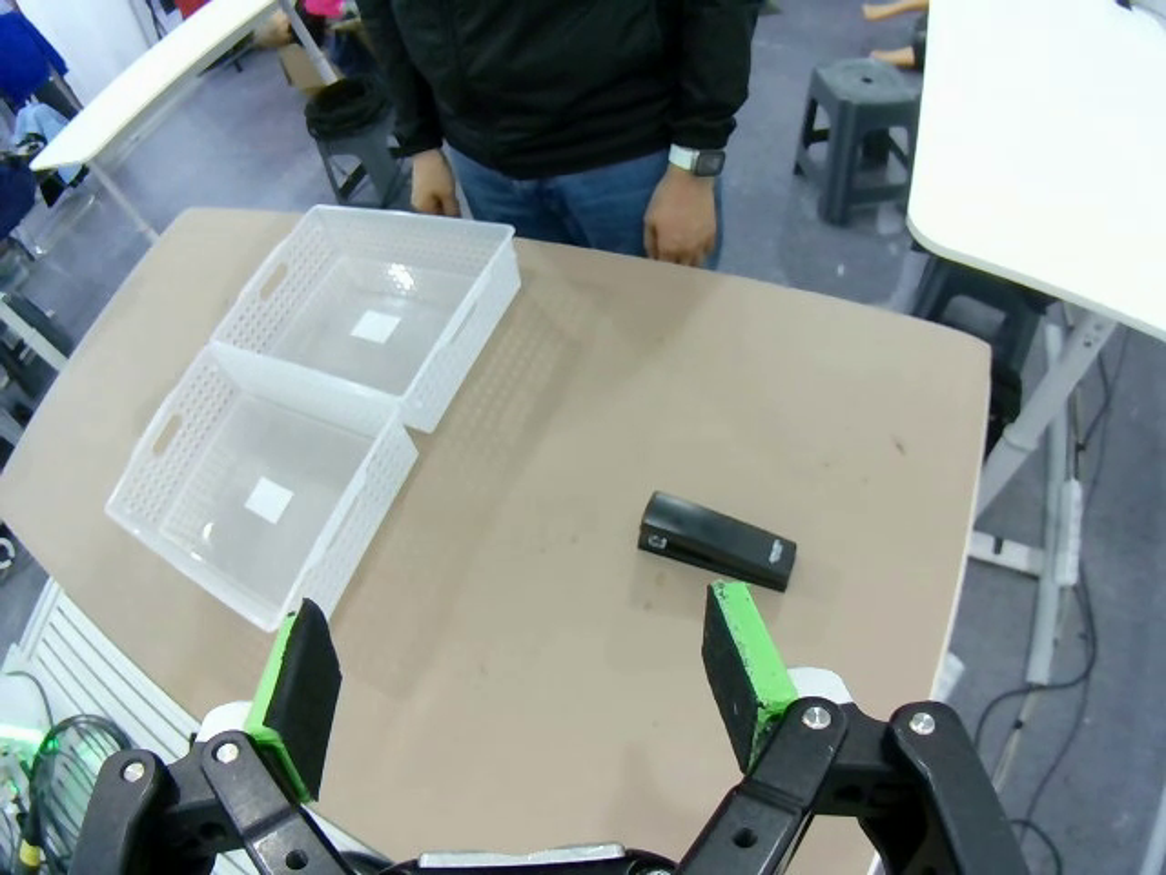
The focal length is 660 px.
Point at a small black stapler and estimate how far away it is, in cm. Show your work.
Pixel: (682, 529)
Edges: (644, 518), (792, 564)
Size in the image = sqrt((792 - 644)**2 + (564 - 518)**2) = 155 px
Actual size ~ 11.0 cm
Distance = focal length * actual size / size in the image = 660 * 11.0 / 155 = 46.8 cm
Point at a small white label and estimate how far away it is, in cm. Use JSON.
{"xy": [268, 500], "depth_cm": 59.9}
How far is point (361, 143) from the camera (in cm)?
183.3
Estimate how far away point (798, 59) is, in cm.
228.4
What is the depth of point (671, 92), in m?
0.681
